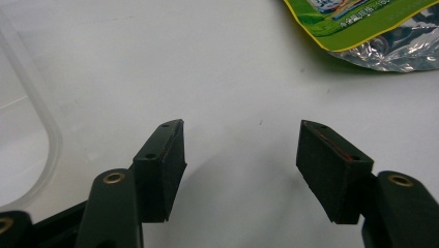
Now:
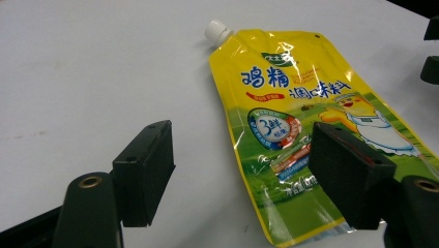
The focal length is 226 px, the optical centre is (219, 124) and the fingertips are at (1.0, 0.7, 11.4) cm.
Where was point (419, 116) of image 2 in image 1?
out of view
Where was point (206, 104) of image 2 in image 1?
out of view
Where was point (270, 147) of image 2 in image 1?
[324, 12]
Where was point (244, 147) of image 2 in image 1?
[300, 7]
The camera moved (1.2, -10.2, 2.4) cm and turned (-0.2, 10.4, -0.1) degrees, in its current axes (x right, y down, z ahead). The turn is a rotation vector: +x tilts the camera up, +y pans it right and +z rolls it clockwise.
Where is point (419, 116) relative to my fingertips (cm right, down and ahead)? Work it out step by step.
Same point in image 1: out of view, so can't triangulate
Estimated depth: about 21.1 cm
Right of the camera: about 18.9 cm
Down from the camera: about -0.8 cm
Offset = (right, down, depth) - fingertips = (18.9, -0.8, 21.1) - (1.0, 0.7, 11.4) = (17.9, -1.5, 9.7) cm
If I closed now, would that point be between the fingertips? no
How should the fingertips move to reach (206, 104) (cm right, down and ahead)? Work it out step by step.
Same point in image 1: out of view, so can't triangulate
Estimated depth: about 18.8 cm
Right of the camera = (x - centre x) * depth / focal length = (206 - 219) * 18.8 / 226 = -1.1 cm
Down from the camera = (y - centre y) * depth / focal length = (104 - 124) * 18.8 / 226 = -1.7 cm
Offset = (right, down, depth) - fingertips = (-1.1, -1.7, 18.8) - (1.0, 0.7, 11.4) = (-2.1, -2.4, 7.4) cm
If I closed now, would that point be between the fingertips? no
